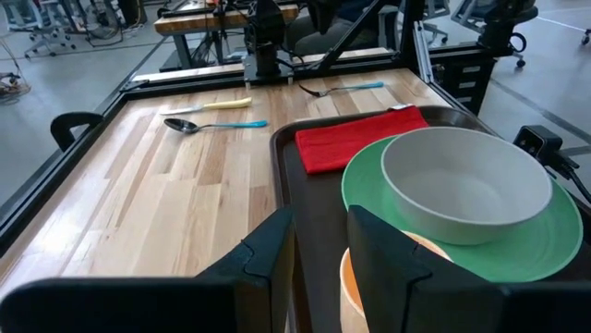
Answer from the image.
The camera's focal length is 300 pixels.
[request] How far does the hand have to reach forward to get level with the bowl located at (471, 185)? Measure in m. Round it. Use a full sentence.
[reply] Along the tool axis, the bowl located at (471, 185) sits beyond the tool tip by 0.26 m.
[request] Should the hand be moved left or right to match up with the bowl located at (471, 185)? Use a full sentence.
[reply] Relative to the end effector, the bowl located at (471, 185) falls on the right.
